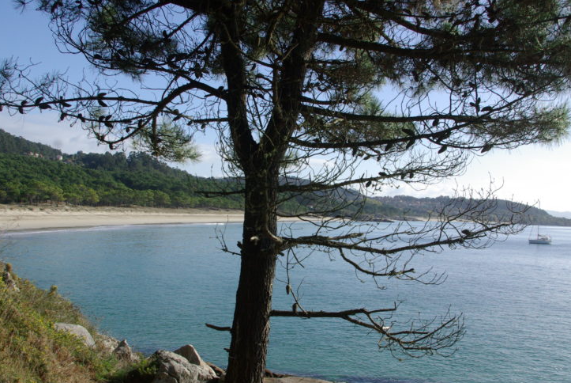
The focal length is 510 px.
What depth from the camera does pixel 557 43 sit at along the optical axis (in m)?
4.19

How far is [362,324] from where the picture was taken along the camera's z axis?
3.61m

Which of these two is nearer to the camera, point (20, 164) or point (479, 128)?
point (479, 128)

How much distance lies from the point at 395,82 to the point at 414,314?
14548 millimetres

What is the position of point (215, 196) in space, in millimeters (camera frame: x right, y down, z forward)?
(-495, 37, 3650)

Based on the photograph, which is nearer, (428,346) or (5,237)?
(428,346)

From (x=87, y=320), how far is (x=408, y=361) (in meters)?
8.42

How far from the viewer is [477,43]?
3.97 meters

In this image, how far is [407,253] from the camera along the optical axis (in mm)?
25308

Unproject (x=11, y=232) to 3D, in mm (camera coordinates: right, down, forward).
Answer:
(-19317, 2881, 36718)

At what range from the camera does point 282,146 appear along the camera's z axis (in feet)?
10.7

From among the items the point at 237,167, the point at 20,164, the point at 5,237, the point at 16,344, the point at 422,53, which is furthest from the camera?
the point at 20,164

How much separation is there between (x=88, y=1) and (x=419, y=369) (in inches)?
475

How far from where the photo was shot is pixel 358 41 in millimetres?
4107

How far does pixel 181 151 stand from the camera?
5.10 meters

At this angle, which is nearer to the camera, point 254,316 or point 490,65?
point 254,316

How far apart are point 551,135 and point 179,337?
12838 mm

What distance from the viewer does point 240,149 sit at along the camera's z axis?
135 inches

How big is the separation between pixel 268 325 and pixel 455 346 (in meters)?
14.7

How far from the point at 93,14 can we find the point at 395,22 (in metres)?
2.66

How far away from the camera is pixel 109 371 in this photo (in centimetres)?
674

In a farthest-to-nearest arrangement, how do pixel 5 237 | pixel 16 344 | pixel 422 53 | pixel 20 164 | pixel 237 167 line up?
pixel 20 164
pixel 5 237
pixel 16 344
pixel 422 53
pixel 237 167

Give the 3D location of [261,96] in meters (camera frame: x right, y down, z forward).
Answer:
(-0.16, -0.64, 3.51)
